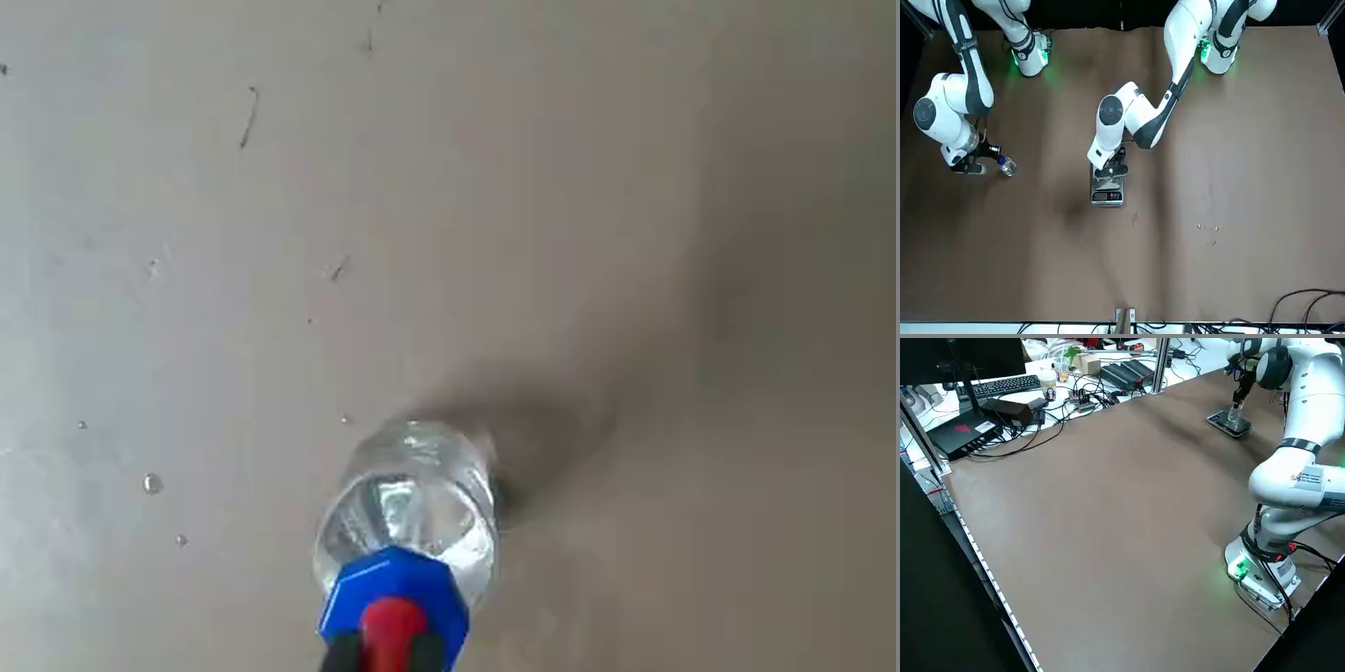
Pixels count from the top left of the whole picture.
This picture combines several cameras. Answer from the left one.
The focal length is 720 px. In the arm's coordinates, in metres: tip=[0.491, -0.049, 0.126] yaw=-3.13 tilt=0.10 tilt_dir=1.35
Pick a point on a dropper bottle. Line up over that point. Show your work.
Dropper bottle: pixel (411, 518)
Going straight down, the gripper lands at: (415, 487)
Offset right in the picture ~ 0.002 m
Offset up in the picture ~ 0.013 m, after correcting for the viewing angle (in raw pixels, the point is below the landing spot)
Picture right, in the arm's axes = (cos(yaw), sin(yaw)) = (cos(-3.13), sin(-3.13)) = (-1.000, -0.012)
Picture up, in the arm's axes = (-sin(yaw), cos(yaw)) = (0.012, -1.000)
Move = offset right * picture right + offset up * picture up = 0.002 * (-1.000, -0.012) + 0.013 * (0.012, -1.000) = (-0.002, -0.013) m
Target = tip + move = (0.491, -0.049) + (-0.002, -0.013) = (0.489, -0.062) m
Length of the move = sqrt((-0.002)**2 + (-0.013)**2) = 0.013 m
Already lined up (within 0.02 m)? 0.013 < 0.02, so yes
